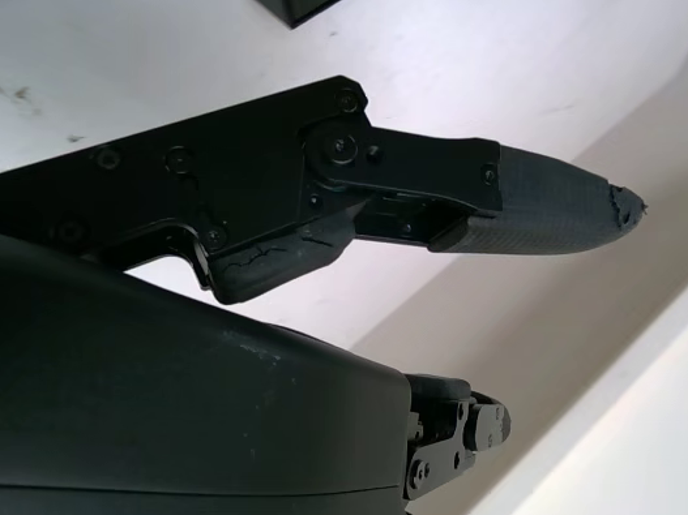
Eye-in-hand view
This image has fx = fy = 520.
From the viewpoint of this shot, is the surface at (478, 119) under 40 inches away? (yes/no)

yes

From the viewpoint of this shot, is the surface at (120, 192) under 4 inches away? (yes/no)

yes

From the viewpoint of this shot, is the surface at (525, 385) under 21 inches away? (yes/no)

no

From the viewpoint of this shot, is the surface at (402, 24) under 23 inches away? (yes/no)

yes

